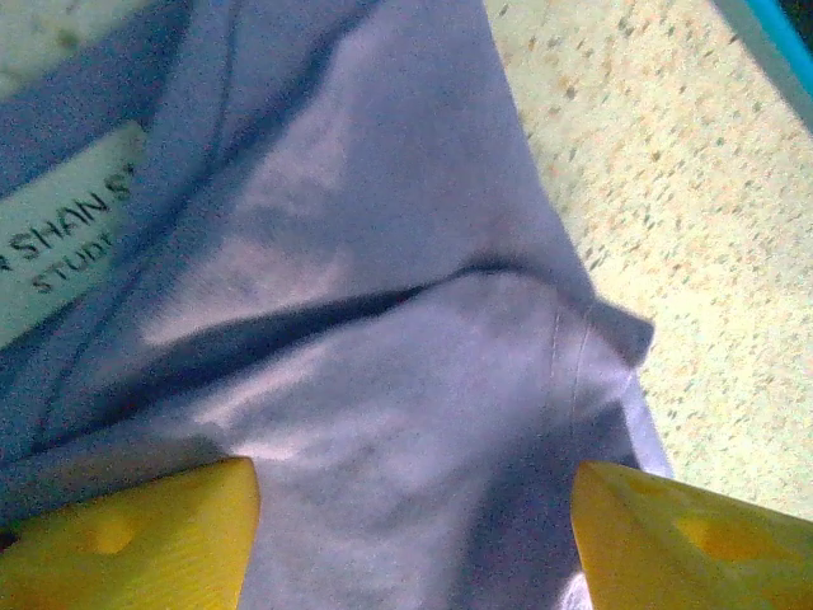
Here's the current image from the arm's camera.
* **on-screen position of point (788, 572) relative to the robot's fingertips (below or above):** below
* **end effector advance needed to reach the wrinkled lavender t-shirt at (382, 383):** 2.6 cm
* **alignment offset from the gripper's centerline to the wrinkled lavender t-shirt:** left by 0.7 cm / up by 0.4 cm
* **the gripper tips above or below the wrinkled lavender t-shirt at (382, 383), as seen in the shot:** below
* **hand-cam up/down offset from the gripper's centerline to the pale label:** up by 4.7 cm
